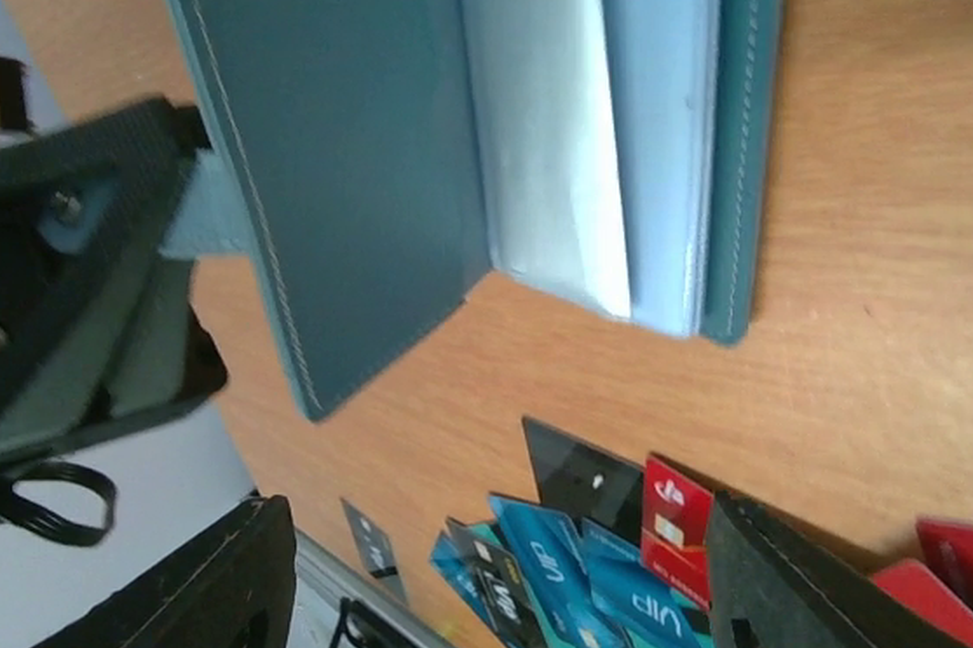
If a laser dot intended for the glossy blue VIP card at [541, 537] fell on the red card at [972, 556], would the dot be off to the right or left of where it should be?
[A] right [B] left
A
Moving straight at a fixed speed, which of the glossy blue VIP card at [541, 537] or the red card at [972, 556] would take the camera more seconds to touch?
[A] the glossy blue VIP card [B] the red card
A
